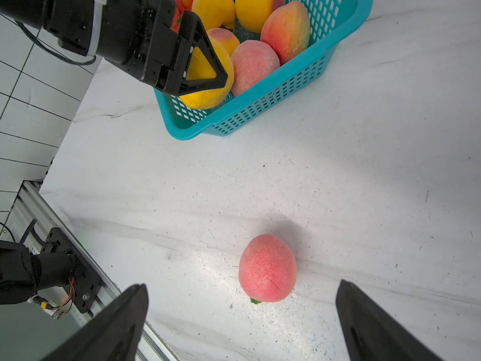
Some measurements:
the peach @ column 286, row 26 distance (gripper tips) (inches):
11.9
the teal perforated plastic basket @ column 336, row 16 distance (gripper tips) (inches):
11.8
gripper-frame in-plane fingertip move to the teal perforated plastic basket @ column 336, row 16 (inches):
4.5 to the right, 5.6 up
